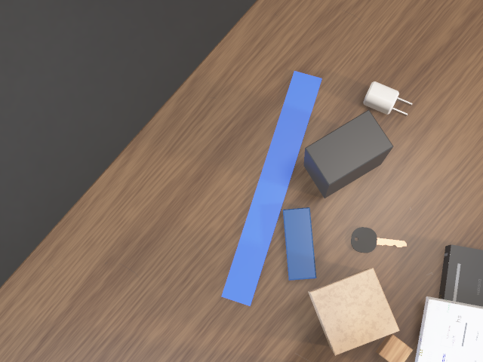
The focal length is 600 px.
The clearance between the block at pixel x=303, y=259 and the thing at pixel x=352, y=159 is 0.020 m.
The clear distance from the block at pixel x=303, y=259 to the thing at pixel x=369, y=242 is 0.041 m.
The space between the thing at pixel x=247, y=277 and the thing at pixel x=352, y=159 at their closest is 0.009 m.
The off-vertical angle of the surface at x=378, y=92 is 90°.
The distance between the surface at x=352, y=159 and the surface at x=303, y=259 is 0.126 m.
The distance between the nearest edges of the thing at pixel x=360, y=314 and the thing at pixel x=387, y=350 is 0.008 m.
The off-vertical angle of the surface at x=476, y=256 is 90°.
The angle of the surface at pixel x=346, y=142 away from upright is 90°.
